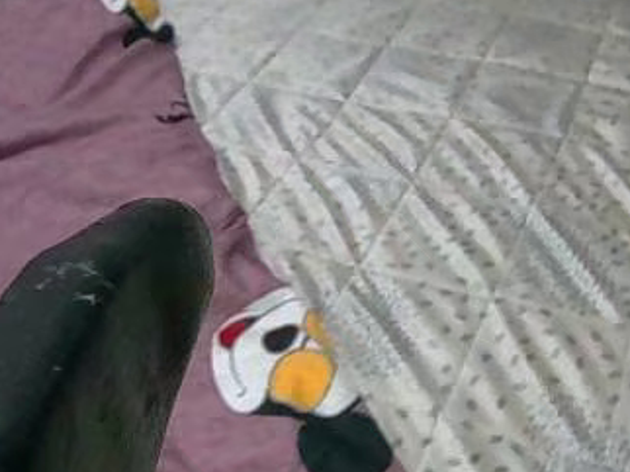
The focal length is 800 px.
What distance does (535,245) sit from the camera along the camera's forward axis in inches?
21.56

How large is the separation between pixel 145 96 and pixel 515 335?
0.36 metres

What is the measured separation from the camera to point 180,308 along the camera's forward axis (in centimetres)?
9.8

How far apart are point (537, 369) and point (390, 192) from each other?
7.21 inches

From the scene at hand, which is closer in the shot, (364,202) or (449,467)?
(449,467)

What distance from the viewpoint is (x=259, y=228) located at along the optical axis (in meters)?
0.58

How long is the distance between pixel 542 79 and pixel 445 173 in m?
0.16

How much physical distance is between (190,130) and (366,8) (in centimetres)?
26.7

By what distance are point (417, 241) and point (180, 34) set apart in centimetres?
35.7

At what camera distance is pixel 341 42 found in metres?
0.76

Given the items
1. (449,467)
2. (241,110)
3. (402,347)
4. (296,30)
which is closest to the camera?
(449,467)

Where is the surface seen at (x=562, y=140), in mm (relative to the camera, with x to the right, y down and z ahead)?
(202, -78, 630)

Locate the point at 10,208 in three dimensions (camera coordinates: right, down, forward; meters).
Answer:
(-0.204, -0.019, 0.565)

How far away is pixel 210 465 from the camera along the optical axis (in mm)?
421

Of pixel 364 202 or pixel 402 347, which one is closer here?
pixel 402 347

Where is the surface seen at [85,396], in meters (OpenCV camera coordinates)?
(-0.019, 0.013, 0.070)

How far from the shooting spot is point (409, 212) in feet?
1.91

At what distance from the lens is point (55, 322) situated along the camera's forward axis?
7.1 cm

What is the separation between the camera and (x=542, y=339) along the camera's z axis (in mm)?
490

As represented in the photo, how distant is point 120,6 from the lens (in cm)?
75.2

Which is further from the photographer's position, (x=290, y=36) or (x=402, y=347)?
(x=290, y=36)

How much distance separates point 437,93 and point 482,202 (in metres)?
0.14

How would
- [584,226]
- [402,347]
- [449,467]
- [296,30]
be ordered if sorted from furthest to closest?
[296,30] → [584,226] → [402,347] → [449,467]
